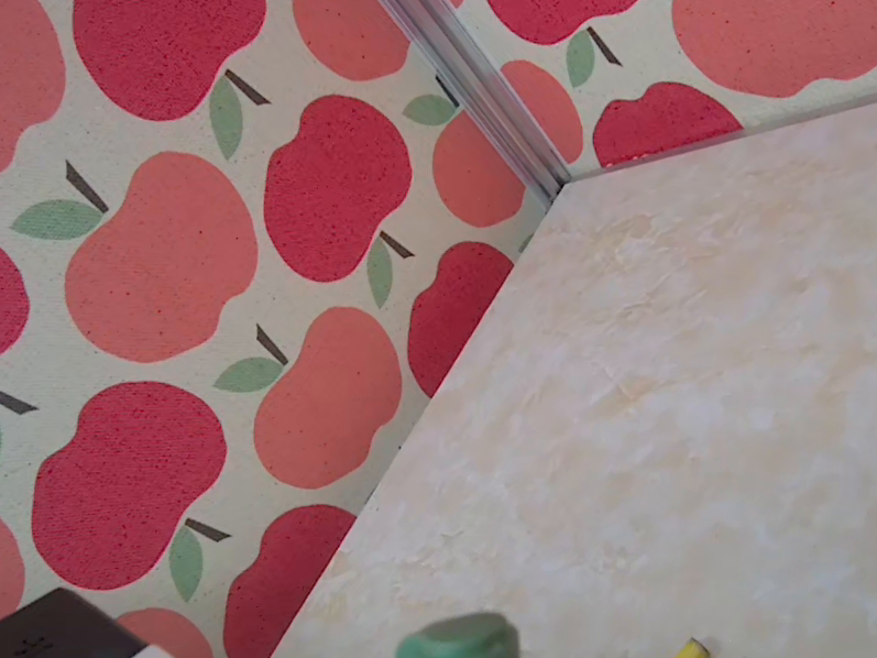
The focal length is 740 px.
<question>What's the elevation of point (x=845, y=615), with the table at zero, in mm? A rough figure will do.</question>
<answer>0mm</answer>
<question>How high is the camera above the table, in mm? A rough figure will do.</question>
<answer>339mm</answer>
